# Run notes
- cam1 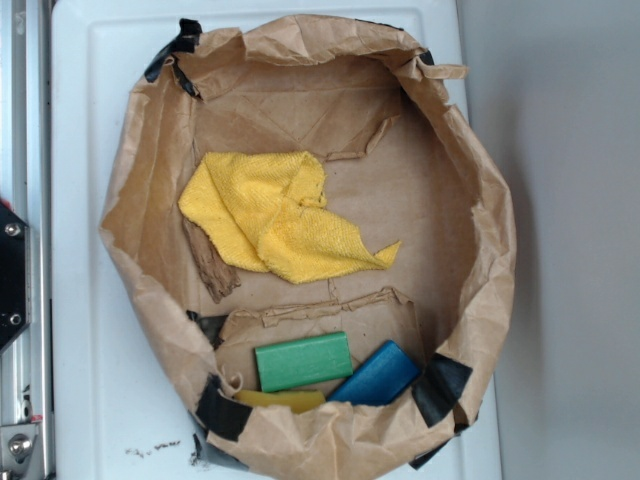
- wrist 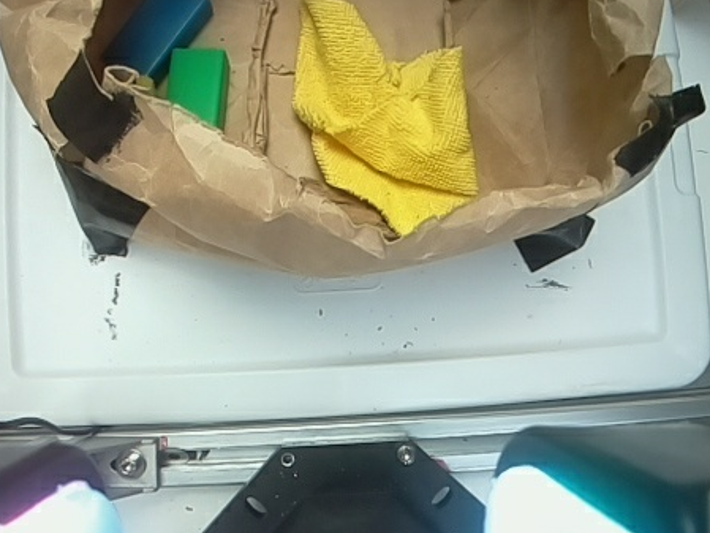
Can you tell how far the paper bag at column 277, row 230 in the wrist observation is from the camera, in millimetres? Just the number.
164
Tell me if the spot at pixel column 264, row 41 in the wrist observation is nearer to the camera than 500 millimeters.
yes
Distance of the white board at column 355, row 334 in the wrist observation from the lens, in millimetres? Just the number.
278
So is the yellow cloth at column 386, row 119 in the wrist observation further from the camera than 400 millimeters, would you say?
no
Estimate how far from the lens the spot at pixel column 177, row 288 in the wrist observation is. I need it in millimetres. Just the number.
271
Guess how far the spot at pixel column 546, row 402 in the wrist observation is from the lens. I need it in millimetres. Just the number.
285
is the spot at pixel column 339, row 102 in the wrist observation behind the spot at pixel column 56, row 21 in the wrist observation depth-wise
yes
